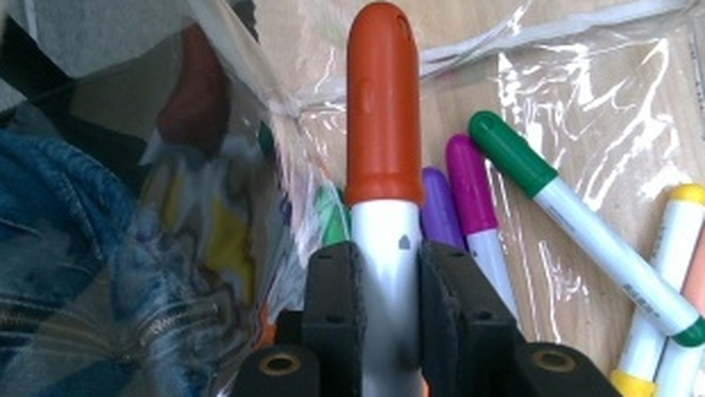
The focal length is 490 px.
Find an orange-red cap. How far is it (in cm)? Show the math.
Location: (384, 112)
Endpoints: (347, 104), (418, 104)
Apparent size = 418 − 347 = 71 px
Actual size ≈ 1.7 cm
Distance from the camera = focal length × actual size / apparent size = 490 × 1.7 / 71 = 11.7 cm
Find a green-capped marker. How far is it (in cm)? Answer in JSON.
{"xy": [590, 232], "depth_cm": 21.3}
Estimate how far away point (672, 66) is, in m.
0.23
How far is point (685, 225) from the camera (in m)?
0.22
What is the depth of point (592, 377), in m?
0.07
